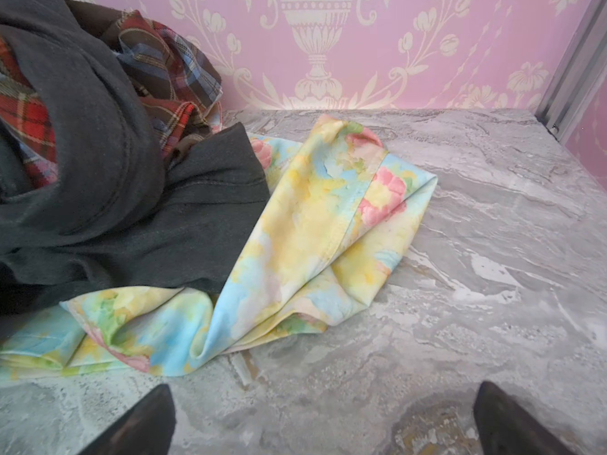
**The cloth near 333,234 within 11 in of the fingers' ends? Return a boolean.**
true

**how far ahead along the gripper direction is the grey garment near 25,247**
9.2 cm

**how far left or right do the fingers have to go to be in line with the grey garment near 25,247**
left by 16.9 cm

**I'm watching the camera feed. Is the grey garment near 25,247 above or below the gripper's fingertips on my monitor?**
above

